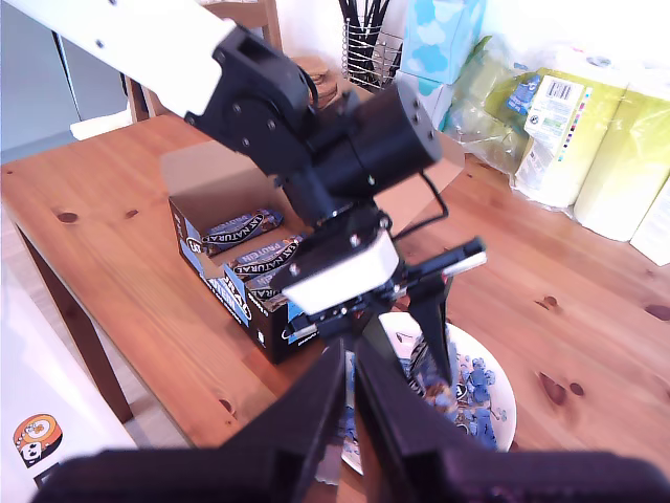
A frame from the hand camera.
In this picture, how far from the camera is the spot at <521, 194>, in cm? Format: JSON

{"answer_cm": 78.8}

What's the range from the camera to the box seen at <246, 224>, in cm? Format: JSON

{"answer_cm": 64.7}

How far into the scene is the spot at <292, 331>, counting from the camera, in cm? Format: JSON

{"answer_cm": 49.0}

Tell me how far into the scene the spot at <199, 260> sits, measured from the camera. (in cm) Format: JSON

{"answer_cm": 51.4}

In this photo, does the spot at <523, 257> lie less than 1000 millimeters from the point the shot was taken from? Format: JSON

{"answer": true}

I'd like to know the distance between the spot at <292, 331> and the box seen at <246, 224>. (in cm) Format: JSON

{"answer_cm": 21.4}

